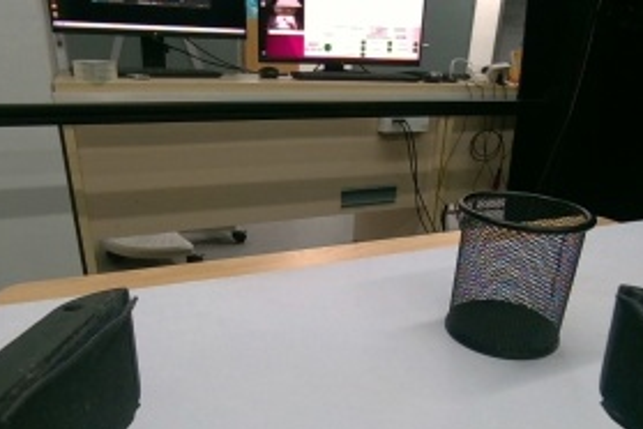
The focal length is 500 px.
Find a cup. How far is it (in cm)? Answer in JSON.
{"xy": [522, 227], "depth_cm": 30.9}
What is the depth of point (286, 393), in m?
0.31
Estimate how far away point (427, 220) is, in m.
1.81
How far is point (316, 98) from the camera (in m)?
1.45
